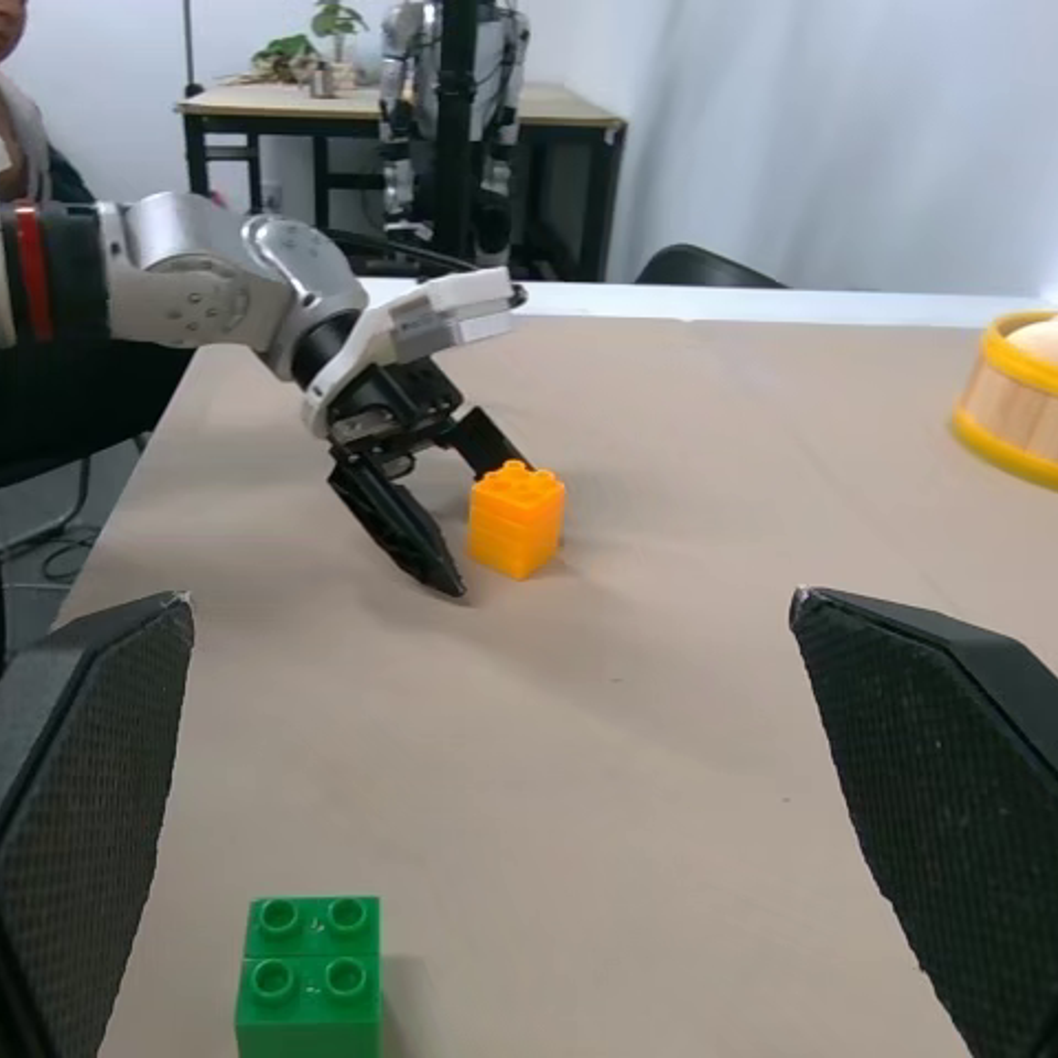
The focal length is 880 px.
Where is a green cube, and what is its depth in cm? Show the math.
Pixel: (309, 975)
Edges: (241, 976), (380, 976)
Size in the image = 380 - 241 = 139 px
True size ≈ 2.9 cm
Distance from the camera = focal length × true size / size in the image = 880 × 2.9 / 139 = 18.4 cm
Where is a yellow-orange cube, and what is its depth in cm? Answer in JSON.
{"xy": [516, 516], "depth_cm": 36.8}
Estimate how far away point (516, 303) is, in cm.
37.2
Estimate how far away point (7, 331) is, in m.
0.356
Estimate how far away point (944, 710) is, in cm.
7.5
